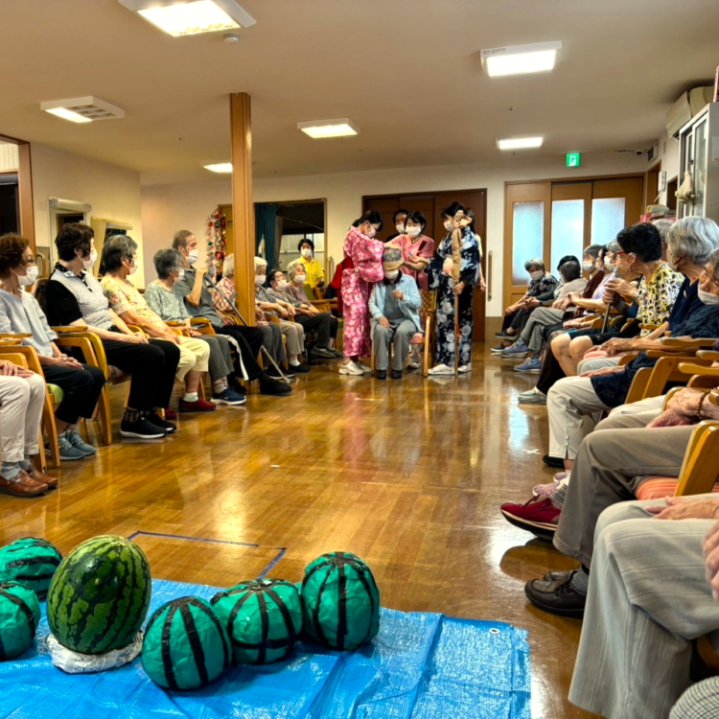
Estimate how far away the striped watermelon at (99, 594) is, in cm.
151.6
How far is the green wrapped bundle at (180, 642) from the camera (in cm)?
144.8
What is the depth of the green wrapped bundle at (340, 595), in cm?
159.7
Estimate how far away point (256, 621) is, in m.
1.538
